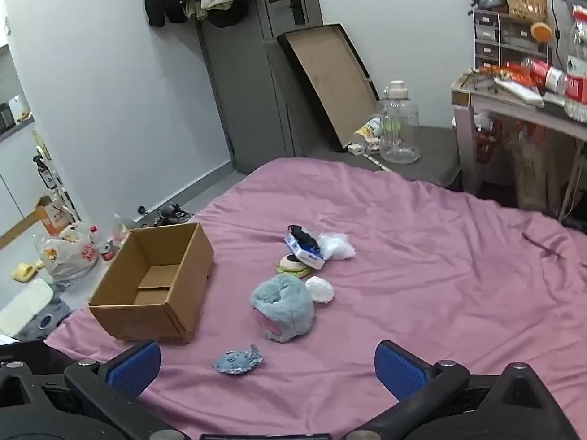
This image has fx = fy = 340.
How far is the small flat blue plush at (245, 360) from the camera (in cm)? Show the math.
Real span ≈ 6.6 cm
Edge pixels: (214, 367), (263, 357)
Span in pixels = √((263 − 214)² + (367 − 357)²) = 50 px
Depth = focal length × real span / span in pixels = 340 × 6.6 / 50 = 44.9 cm
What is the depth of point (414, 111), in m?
0.744
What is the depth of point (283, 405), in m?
0.375
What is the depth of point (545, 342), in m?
0.326
